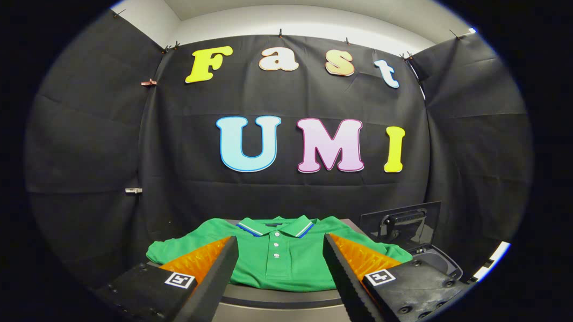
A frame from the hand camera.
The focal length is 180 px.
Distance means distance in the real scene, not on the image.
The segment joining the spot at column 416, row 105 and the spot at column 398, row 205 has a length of 0.819 metres.
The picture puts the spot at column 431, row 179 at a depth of 0.919 metres.
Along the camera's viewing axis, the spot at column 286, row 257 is 0.244 metres out.
